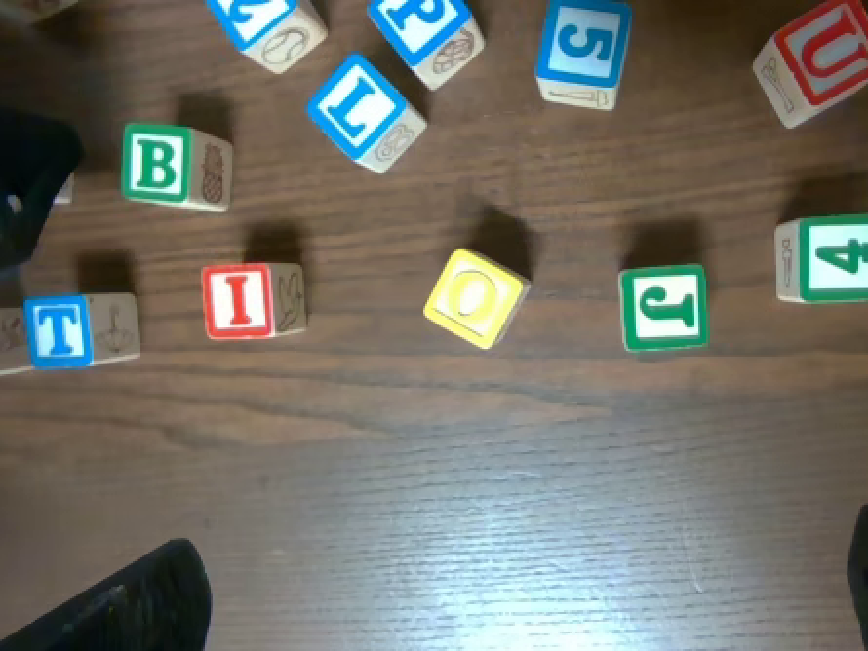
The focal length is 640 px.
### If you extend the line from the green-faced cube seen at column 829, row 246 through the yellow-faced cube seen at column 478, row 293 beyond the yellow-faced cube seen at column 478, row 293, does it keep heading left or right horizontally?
Left.

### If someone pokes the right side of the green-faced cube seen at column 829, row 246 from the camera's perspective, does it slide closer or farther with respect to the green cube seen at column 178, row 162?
Closer.

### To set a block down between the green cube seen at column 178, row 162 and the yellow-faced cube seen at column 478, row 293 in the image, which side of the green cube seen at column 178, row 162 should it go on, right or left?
Right.

